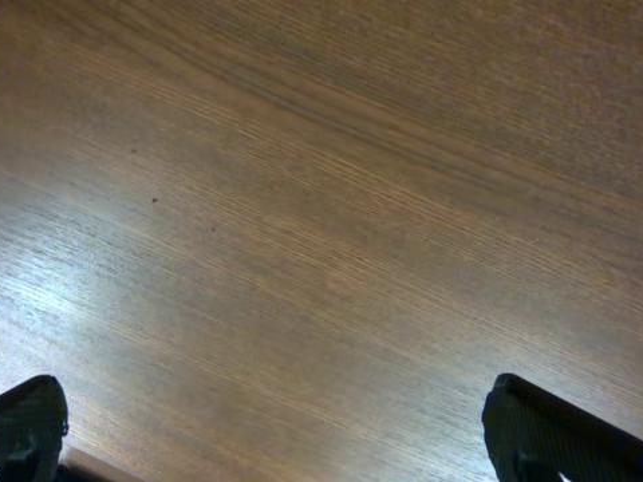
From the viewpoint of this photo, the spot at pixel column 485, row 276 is 26 centimeters away.
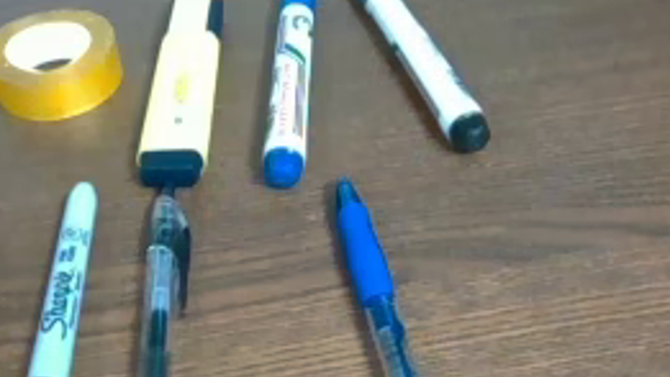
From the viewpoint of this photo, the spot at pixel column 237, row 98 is 35 centimeters away.
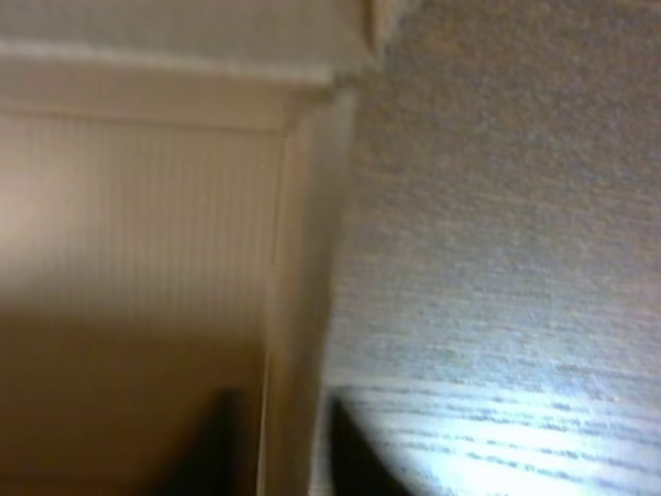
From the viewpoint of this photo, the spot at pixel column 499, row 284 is 16 centimeters away.
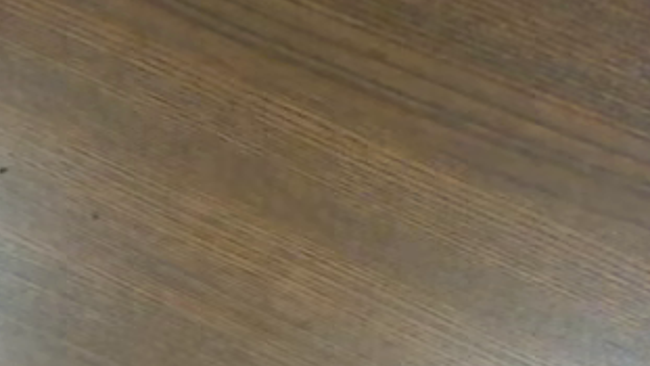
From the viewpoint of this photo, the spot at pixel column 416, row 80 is 25 centimeters away.
